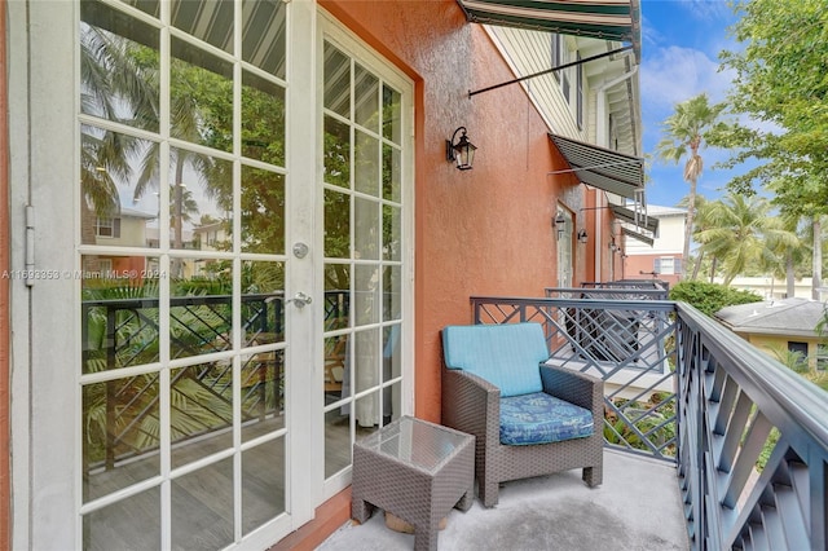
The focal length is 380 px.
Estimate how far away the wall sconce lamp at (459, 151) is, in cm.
301.6
